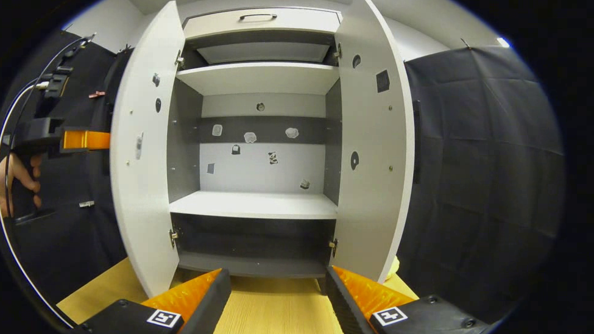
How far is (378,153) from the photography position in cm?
29.6

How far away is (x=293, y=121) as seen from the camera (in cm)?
71.1

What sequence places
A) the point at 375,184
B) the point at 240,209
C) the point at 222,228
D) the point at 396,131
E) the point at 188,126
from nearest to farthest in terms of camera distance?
1. the point at 396,131
2. the point at 375,184
3. the point at 240,209
4. the point at 188,126
5. the point at 222,228

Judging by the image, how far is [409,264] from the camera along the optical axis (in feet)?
2.869

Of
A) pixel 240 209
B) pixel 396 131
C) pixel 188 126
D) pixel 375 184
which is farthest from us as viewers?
pixel 188 126

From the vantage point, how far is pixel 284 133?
2.328 ft

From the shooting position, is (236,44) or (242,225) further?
(242,225)

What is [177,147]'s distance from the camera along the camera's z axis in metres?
0.505

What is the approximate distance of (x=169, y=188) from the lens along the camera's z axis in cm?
45.1

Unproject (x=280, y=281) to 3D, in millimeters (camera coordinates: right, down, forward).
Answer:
(-47, 452, 570)

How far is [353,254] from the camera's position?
346mm

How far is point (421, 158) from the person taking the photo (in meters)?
0.939

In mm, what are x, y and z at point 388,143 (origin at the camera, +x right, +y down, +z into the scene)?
(135, -41, 262)

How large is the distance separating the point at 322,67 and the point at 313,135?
299 mm

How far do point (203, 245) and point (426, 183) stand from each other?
1114mm

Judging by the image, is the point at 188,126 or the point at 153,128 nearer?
the point at 153,128

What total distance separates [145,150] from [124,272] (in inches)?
22.85

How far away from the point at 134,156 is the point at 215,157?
40.9cm

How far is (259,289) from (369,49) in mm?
781

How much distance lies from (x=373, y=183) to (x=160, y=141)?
1.562ft

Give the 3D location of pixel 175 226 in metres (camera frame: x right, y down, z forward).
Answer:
(-0.355, 0.194, 0.469)

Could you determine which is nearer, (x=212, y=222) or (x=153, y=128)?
(x=153, y=128)

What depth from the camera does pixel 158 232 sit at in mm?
353
